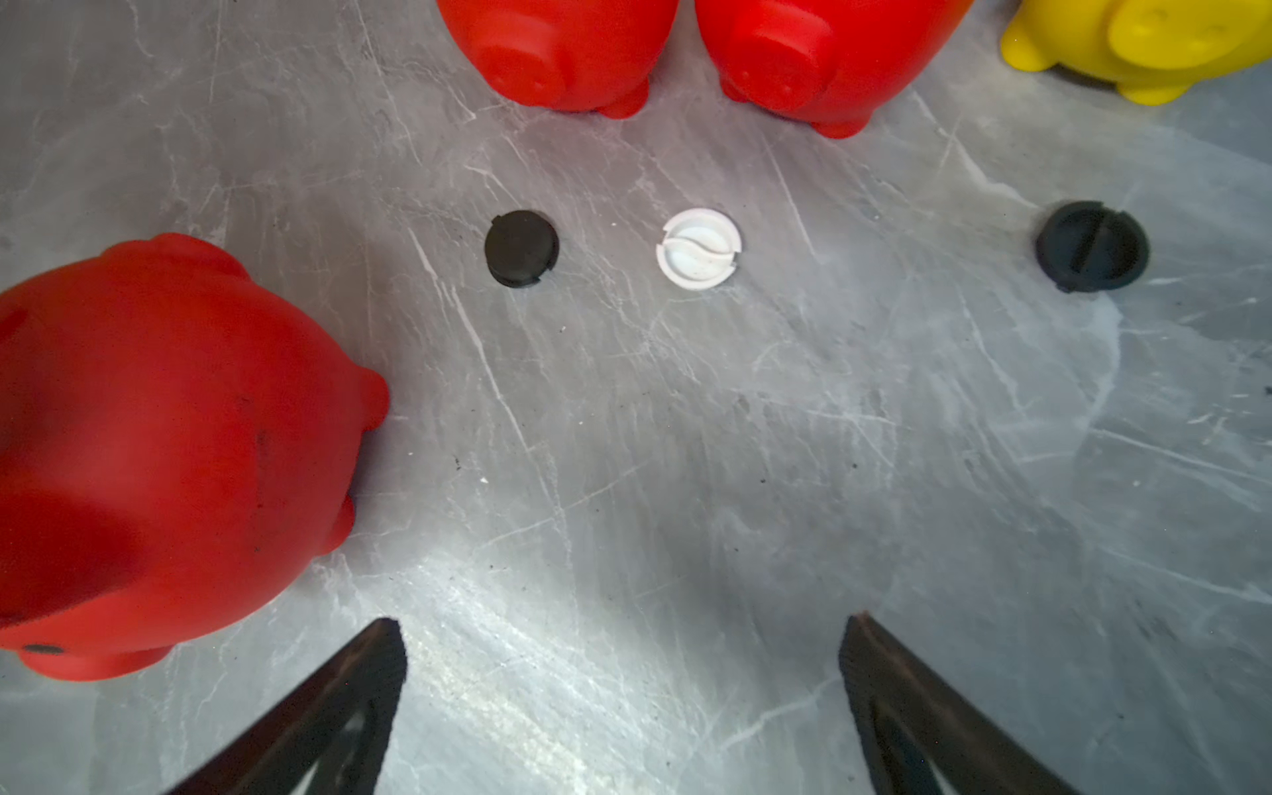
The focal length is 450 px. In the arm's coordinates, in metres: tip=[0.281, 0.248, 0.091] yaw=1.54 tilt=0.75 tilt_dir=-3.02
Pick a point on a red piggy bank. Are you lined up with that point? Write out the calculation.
Red piggy bank: at (187, 409)
Where the gripper would land if it went straight down: (652, 590)
Gap right in the image ≈ -0.117 m
Gap up in the image ≈ 0.048 m
Image right, in the arm's axes = (cos(yaw), sin(yaw)) = (cos(1.54), sin(1.54)) = (0.031, 1.000)
Image up, in the arm's axes = (-sin(yaw), cos(yaw)) = (-1.000, 0.031)
Move = gap right · image right + gap up · image up = -0.117 · (0.031, 1.000) + 0.048 · (-1.000, 0.031) = (-0.052, -0.116) m
Target = tip + move = (0.281, 0.248) + (-0.052, -0.116) = (0.229, 0.132) m
Length of the move = √((-0.052)² + (-0.116)²) = 0.127 m
Lined up (within 0.02 m)? 0.127 ≥ 0.02, so no
